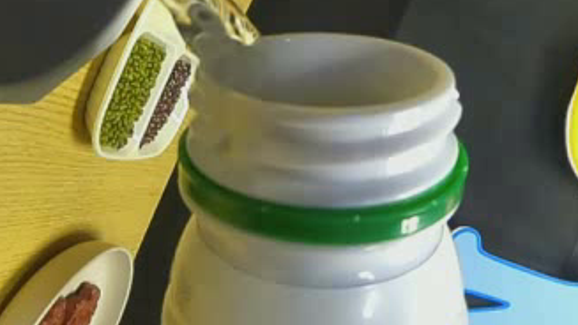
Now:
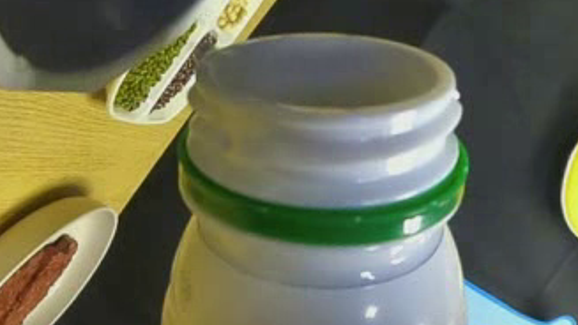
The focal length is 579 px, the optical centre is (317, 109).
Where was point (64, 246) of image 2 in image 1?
[86, 293]
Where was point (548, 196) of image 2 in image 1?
[556, 156]
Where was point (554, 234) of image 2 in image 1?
[570, 192]
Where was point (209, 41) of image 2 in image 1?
[184, 66]
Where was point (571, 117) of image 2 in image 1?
[560, 75]
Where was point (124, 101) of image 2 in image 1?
[110, 139]
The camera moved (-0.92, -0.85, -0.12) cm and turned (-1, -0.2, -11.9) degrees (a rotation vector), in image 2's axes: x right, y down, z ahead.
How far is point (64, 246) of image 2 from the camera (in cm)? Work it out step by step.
In image 1: (86, 293)
Lens distortion: too large to triangulate
Depth ≈ 40.7 cm
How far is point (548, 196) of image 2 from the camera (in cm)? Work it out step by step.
In image 1: (556, 156)
Lens distortion: too large to triangulate
Depth ≈ 77.7 cm
